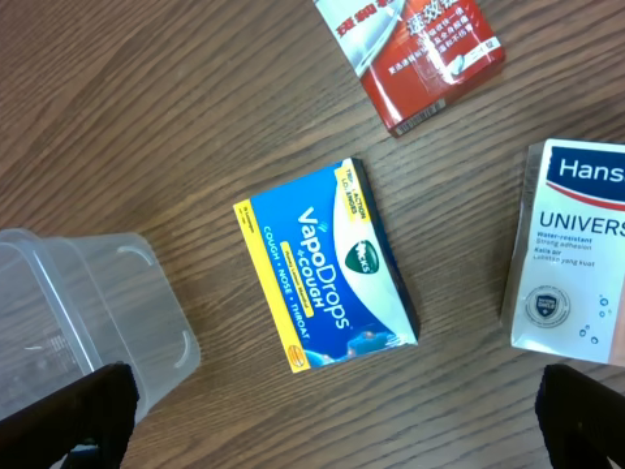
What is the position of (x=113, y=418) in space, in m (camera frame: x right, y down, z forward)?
(-0.041, 0.038, 0.089)

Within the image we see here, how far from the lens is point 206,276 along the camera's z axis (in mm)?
307

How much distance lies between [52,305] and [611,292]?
0.280 metres

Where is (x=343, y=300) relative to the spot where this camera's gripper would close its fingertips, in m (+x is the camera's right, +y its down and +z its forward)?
(0.014, 0.004, 0.153)

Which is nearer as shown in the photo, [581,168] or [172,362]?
[581,168]

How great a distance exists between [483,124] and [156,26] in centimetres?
23.0

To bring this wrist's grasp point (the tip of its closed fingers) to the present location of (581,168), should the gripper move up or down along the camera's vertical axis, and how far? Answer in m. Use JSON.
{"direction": "up", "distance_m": 0.066}

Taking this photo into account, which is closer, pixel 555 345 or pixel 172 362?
pixel 555 345

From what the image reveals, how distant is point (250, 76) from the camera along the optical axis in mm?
280

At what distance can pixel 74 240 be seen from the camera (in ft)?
0.845

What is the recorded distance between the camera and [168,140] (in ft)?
0.997

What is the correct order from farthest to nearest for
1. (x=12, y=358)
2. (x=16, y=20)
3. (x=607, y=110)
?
(x=12, y=358), (x=16, y=20), (x=607, y=110)

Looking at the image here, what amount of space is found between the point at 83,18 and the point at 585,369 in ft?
1.347

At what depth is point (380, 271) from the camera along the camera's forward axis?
9.39 inches

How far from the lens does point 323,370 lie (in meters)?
0.288

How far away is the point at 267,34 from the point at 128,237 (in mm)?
169

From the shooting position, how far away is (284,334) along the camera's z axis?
0.264 m

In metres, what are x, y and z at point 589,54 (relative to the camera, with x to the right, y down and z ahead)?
(0.150, -0.098, 0.220)

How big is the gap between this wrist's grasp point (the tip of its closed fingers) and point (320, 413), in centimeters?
21.6

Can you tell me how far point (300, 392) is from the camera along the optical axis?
0.295 meters

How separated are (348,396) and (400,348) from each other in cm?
5.1

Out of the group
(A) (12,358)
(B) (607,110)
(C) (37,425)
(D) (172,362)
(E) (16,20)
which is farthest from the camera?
(A) (12,358)

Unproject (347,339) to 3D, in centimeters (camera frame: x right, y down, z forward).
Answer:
(2.1, 6.2, 25.0)

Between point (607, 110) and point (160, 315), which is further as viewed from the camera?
point (160, 315)

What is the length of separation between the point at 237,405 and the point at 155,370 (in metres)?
0.075

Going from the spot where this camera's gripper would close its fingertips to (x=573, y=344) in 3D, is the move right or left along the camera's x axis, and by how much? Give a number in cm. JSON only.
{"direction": "right", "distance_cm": 12.7}

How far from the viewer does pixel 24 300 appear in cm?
36.0
